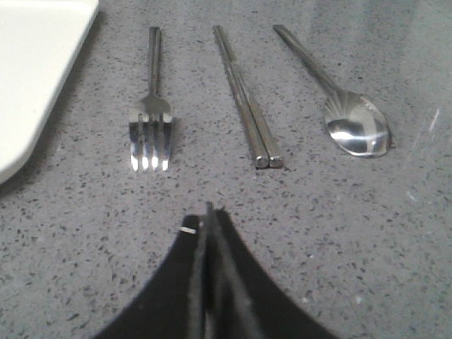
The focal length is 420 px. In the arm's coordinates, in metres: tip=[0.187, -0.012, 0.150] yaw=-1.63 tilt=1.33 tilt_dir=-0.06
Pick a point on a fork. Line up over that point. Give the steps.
Fork: at (150, 116)
Spot straight below the gripper: (210, 336)
Error right in the picture: about -0.031 m
Error up in the picture: about 0.111 m
Picture right, in the arm's axes = (cos(yaw), sin(yaw)) = (cos(-1.63), sin(-1.63)) = (-0.059, -0.998)
Picture up, in the arm's axes = (-sin(yaw), cos(yaw)) = (0.998, -0.059)
Move = error right * picture right + error up * picture up = -0.031 * (-0.059, -0.998) + 0.111 * (0.998, -0.059) = (0.113, 0.024) m
Goal = tip + move = (0.187, -0.012) + (0.113, 0.024) = (0.300, 0.012) m
Length of the move = sqrt(0.113^2 + 0.024^2) = 0.116 m
Already lined up (within 0.02 m)? 0.116 >= 0.02, so no
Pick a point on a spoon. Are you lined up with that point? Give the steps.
Spoon: at (358, 127)
Spot straight below the gripper: (210, 336)
Error right in the picture: about 0.088 m
Error up in the picture: about 0.125 m
Picture right, in the arm's axes = (cos(yaw), sin(yaw)) = (cos(-1.63), sin(-1.63)) = (-0.059, -0.998)
Picture up, in the arm's axes = (-sin(yaw), cos(yaw)) = (0.998, -0.059)
Move = error right * picture right + error up * picture up = 0.088 * (-0.059, -0.998) + 0.125 * (0.998, -0.059) = (0.120, -0.095) m
Goal = tip + move = (0.187, -0.012) + (0.120, -0.095) = (0.307, -0.107) m
Length of the move = sqrt(0.120^2 + (-0.095)^2) = 0.153 m
Lined up (within 0.02 m)? 0.153 >= 0.02, so no
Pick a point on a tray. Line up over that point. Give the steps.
Tray: at (6, 44)
Spot straight below the gripper: (210, 336)
Error right in the picture: about -0.148 m
Error up in the picture: about 0.217 m
Picture right, in the arm's axes = (cos(yaw), sin(yaw)) = (cos(-1.63), sin(-1.63)) = (-0.059, -0.998)
Picture up, in the arm's axes = (-sin(yaw), cos(yaw)) = (0.998, -0.059)
Move = error right * picture right + error up * picture up = -0.148 * (-0.059, -0.998) + 0.217 * (0.998, -0.059) = (0.225, 0.135) m
Goal = tip + move = (0.187, -0.012) + (0.225, 0.135) = (0.412, 0.123) m
Length of the move = sqrt(0.225^2 + 0.135^2) = 0.262 m
Already lined up (within 0.02 m)? 0.262 >= 0.02, so no
